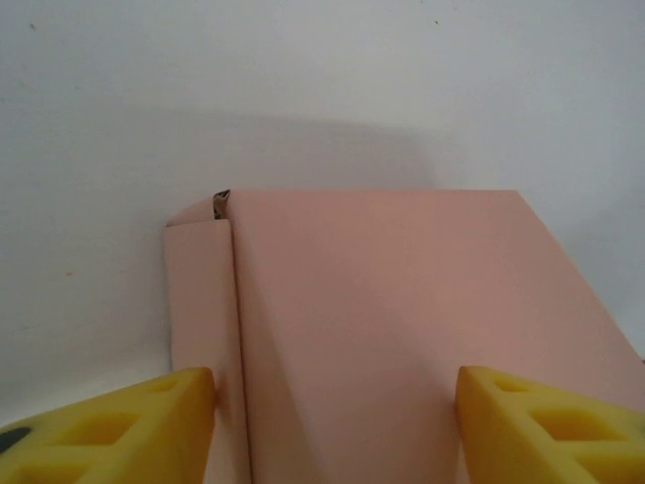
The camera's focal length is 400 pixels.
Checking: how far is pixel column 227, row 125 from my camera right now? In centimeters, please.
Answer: 13.4 centimeters
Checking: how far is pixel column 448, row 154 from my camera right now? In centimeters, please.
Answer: 21.4 centimeters
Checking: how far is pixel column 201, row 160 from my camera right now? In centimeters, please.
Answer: 12.9 centimeters
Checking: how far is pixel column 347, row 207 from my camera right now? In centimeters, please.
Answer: 10.9 centimeters
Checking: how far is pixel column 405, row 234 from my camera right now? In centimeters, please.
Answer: 11.4 centimeters
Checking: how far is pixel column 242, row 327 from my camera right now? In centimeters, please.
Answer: 9.0 centimeters
